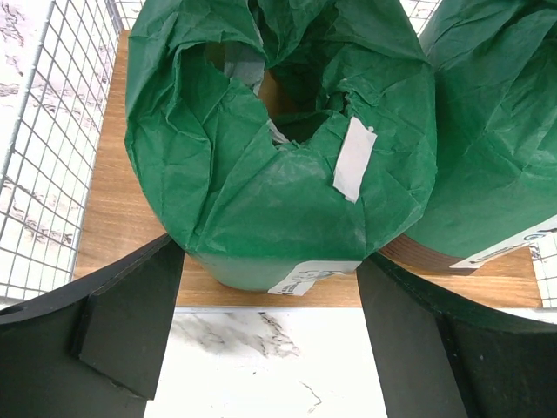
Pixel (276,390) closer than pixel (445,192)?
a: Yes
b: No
b
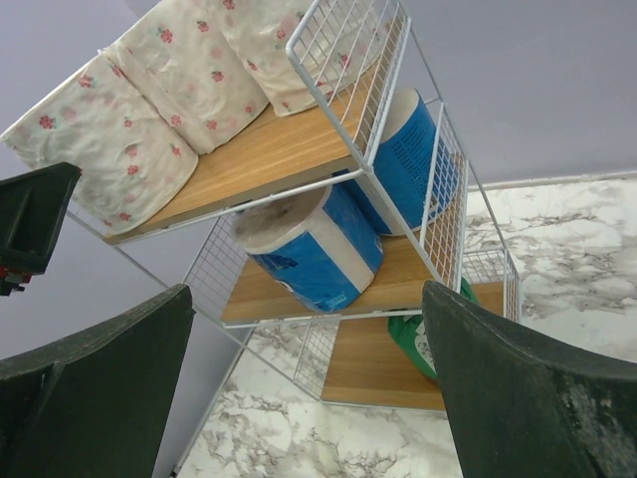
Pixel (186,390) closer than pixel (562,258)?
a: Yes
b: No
b
